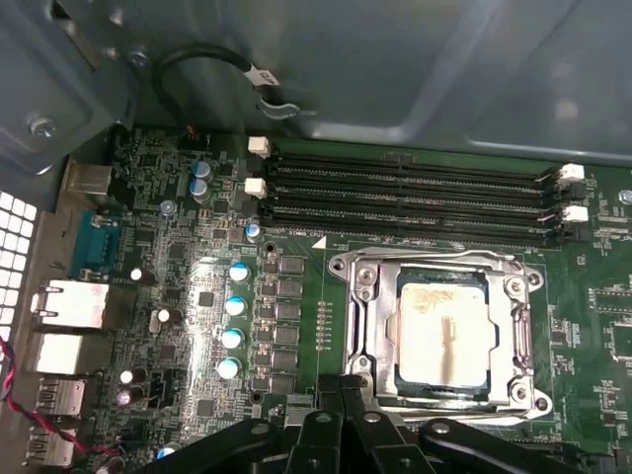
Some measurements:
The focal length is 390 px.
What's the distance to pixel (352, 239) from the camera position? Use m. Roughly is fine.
It's 0.19 meters away.
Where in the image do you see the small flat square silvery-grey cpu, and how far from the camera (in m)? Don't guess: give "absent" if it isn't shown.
(441, 332), 0.17 meters
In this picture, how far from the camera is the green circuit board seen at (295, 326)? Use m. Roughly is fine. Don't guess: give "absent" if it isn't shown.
I'd estimate 0.17 meters.
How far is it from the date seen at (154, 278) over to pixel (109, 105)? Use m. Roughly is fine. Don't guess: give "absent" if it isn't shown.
absent
